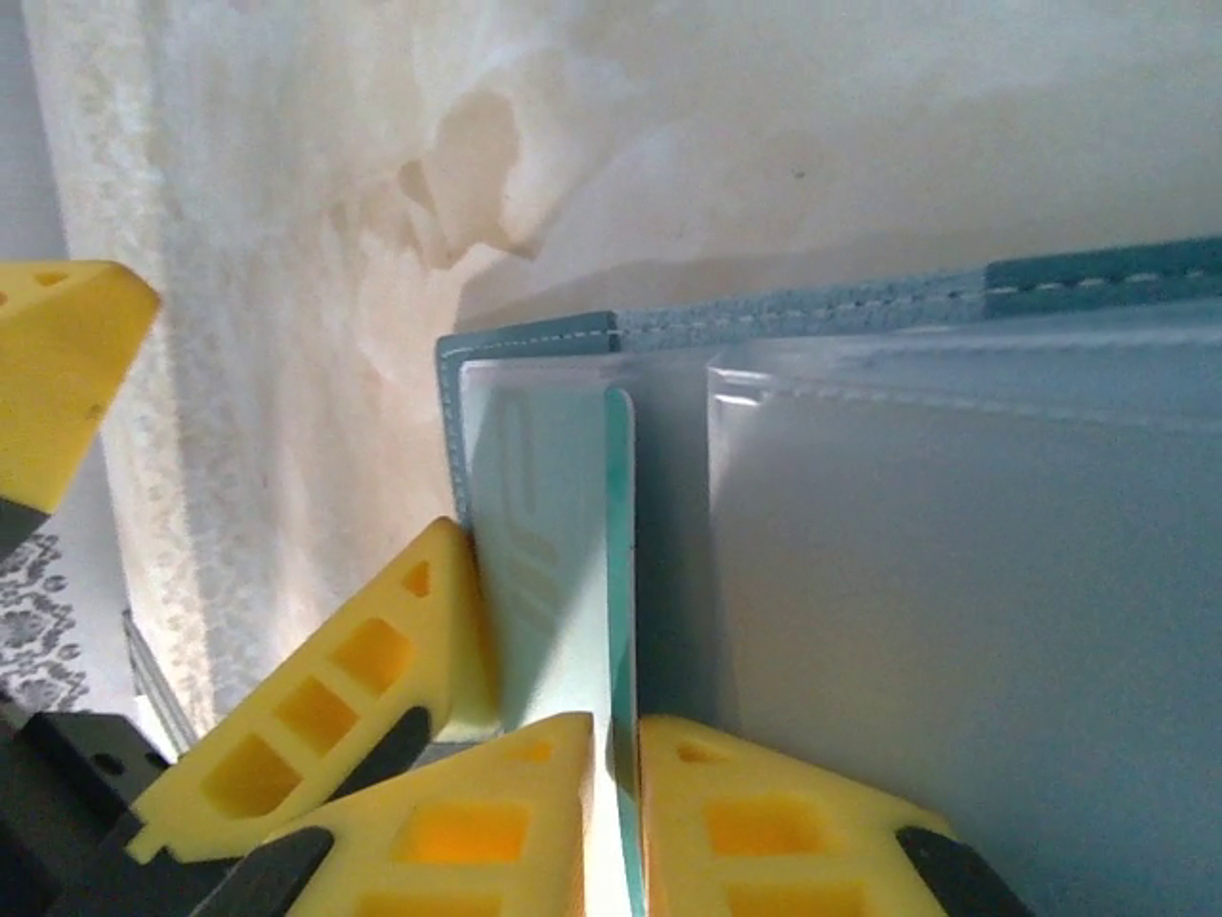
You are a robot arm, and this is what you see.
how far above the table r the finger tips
approx. 1.7 centimetres
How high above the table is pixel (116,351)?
approx. 4.3 centimetres
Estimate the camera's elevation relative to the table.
approx. 7.1 centimetres
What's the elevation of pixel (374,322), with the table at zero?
approx. 0.0 centimetres
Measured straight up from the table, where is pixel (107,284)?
approx. 4.4 centimetres
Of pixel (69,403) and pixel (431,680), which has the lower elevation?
pixel (431,680)
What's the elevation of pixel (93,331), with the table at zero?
approx. 4.7 centimetres
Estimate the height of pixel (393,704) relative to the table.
approx. 3.0 centimetres
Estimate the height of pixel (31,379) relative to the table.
approx. 5.9 centimetres
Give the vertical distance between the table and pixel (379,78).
approx. 0.0 centimetres
